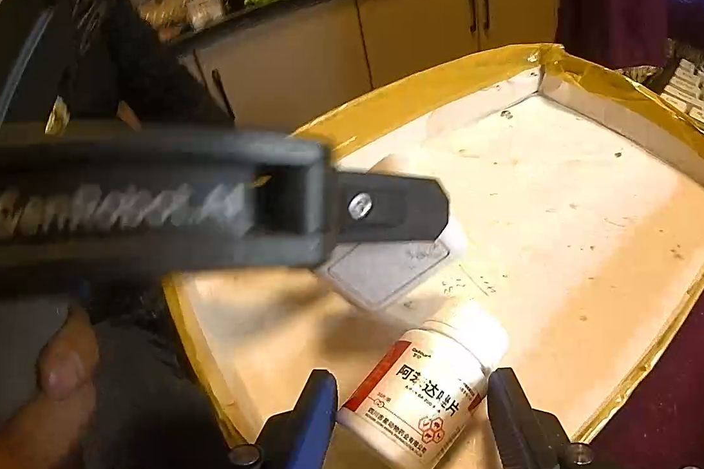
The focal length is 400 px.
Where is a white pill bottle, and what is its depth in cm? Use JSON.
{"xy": [409, 410], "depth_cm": 10.2}
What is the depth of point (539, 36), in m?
1.032
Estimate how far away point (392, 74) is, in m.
0.870
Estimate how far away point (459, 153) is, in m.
0.240
